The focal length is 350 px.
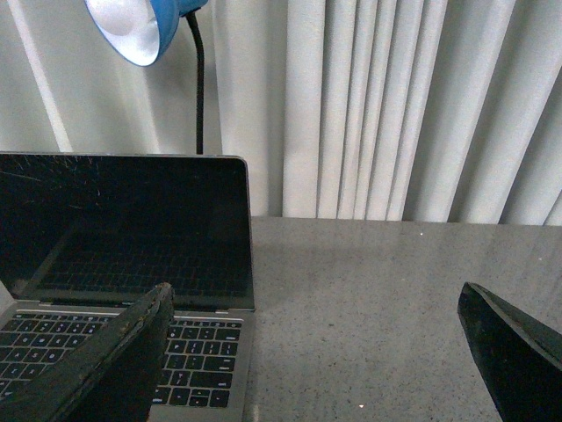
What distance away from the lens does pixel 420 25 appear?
44.4cm

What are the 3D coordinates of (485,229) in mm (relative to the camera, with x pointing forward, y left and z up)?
(605, -354, -24)

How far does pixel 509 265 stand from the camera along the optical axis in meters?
0.520

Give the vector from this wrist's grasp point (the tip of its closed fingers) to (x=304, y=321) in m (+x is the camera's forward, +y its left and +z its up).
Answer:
(0.324, -0.020, -0.107)

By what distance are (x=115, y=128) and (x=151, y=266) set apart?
328 millimetres

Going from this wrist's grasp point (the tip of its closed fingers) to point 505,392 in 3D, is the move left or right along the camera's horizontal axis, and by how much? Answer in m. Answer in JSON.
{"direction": "right", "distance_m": 0.045}

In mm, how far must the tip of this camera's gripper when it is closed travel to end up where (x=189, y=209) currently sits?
261

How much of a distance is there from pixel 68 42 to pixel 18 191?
28.9 cm

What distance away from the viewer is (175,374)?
13.88 inches

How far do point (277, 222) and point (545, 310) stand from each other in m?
0.399

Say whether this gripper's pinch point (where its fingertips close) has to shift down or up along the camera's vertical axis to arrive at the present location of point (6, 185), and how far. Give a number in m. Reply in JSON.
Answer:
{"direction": "up", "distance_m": 0.051}

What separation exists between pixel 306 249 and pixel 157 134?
299mm

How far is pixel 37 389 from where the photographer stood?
60 millimetres

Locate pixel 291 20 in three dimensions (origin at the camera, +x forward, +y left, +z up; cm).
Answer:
(46.0, -1.4, 25.7)

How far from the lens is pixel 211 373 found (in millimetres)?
354

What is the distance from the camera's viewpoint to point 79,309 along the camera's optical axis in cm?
42.9

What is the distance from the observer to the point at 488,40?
459mm

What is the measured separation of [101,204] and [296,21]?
13.15 inches

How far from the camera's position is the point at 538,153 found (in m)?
0.558

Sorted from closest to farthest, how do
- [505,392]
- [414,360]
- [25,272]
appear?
[505,392], [414,360], [25,272]

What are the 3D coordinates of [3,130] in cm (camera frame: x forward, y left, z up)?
(57.2, 45.9, 13.9)

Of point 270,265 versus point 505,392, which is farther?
point 270,265

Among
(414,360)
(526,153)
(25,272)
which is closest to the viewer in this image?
(414,360)

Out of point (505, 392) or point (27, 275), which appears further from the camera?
point (27, 275)

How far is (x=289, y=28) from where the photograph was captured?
1.547 ft

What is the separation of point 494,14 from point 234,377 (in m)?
0.538

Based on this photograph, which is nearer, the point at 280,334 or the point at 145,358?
the point at 145,358
